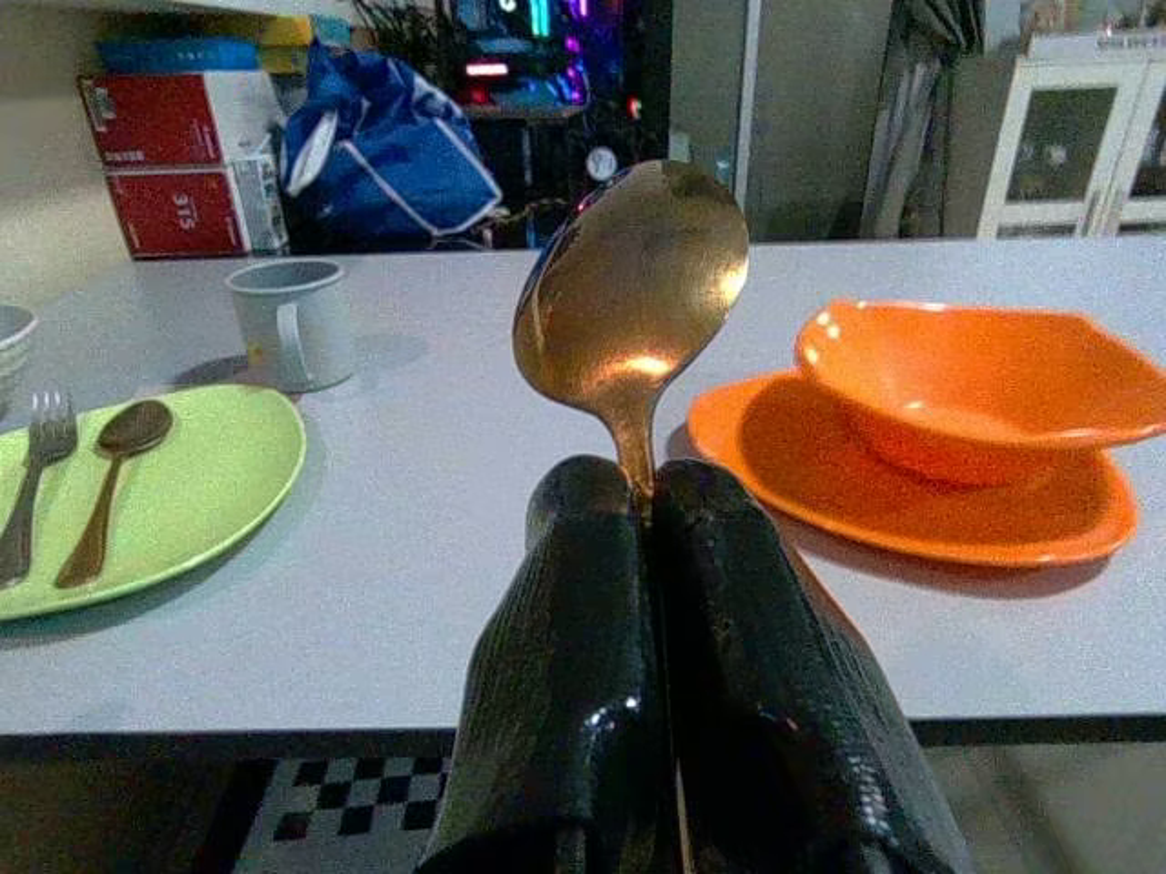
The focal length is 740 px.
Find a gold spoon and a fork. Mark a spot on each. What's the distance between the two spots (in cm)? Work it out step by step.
Gold spoon: pixel (638, 281), depth: about 12.1 cm
Fork: pixel (55, 419), depth: about 43.6 cm
Difference in the image plane: about 32.1 cm
Depth difference = 43.6 - 12.1 = 31.5 cm
Total distance = sqrt(difference in the image plane^2 + depth difference^2) = sqrt(32.1^2 + 31.5^2) = 45.0 cm
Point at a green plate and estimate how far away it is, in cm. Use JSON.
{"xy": [192, 496], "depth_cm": 38.4}
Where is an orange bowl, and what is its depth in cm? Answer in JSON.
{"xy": [973, 396], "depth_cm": 44.4}
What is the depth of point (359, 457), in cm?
43.2
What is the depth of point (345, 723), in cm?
26.6
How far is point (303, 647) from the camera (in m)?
0.300
